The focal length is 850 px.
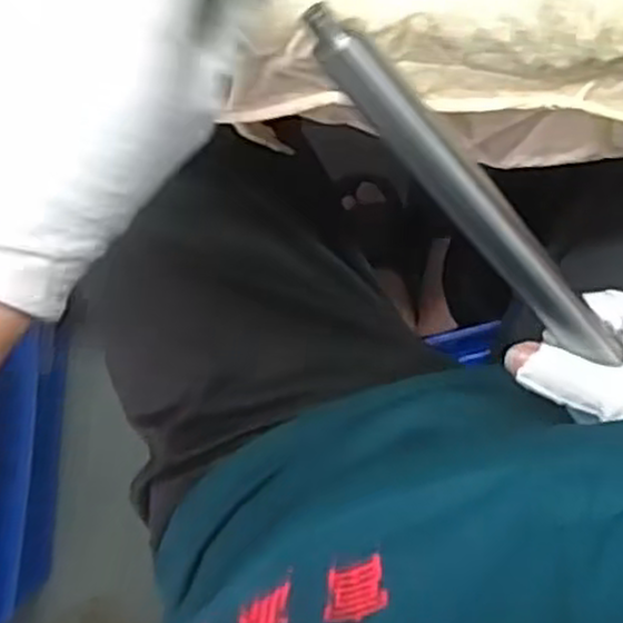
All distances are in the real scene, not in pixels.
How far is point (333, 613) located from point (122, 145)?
0.438 ft

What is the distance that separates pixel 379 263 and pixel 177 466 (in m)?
0.352

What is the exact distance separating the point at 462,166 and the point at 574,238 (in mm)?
261

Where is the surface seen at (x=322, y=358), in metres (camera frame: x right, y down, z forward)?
(0.007, 0.024, 0.483)

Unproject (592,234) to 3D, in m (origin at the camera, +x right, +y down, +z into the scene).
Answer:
(0.175, -0.047, 0.513)

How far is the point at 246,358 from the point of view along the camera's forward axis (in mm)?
480

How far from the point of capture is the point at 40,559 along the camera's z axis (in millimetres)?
1084

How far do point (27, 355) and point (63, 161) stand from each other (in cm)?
78.6

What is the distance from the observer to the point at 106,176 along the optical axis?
0.233 m

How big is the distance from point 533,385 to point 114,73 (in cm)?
20.6

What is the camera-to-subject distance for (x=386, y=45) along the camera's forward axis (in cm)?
31.2

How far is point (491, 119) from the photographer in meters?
0.359

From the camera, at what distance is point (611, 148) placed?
1.179 ft

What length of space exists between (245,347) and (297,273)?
4.8 centimetres

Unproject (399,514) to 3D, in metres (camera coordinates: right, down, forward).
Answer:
(0.026, 0.057, 0.257)

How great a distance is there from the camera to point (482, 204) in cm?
29.2

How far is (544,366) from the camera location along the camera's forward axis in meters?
0.342

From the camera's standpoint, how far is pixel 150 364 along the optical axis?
49.0cm
